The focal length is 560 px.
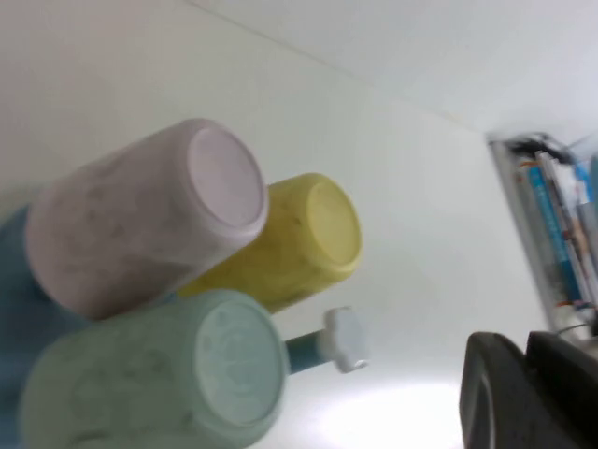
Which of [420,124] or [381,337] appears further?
[420,124]

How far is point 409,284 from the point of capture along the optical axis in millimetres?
684

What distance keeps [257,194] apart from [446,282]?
1.901 feet

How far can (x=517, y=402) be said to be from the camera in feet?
0.271

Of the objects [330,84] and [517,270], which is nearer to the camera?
[330,84]

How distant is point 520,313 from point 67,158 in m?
0.829

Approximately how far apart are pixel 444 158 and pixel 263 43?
448 millimetres

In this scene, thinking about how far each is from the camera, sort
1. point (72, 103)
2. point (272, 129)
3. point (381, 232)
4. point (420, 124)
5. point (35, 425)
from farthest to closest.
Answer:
point (420, 124) > point (381, 232) > point (272, 129) > point (72, 103) > point (35, 425)

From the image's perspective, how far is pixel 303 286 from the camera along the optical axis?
27.8 centimetres

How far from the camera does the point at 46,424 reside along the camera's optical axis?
212 millimetres

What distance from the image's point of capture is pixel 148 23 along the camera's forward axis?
49.1 centimetres

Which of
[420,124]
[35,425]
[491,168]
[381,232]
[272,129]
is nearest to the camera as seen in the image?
[35,425]

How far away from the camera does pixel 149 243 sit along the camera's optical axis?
0.226m

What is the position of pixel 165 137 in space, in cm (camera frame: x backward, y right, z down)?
(-22.2, -5.1, -3.7)

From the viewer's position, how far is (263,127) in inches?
22.25

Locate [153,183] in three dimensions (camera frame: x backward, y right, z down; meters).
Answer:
(-0.218, -0.055, -0.019)

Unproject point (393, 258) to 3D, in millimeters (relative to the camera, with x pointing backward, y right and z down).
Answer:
(-679, 118, 32)

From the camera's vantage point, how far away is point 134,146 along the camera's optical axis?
0.762ft

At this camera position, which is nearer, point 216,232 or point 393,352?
point 216,232

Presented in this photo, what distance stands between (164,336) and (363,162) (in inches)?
21.56

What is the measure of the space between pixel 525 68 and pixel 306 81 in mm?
428

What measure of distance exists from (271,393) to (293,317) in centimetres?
27.5

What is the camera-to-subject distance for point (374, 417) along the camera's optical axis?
0.529 m
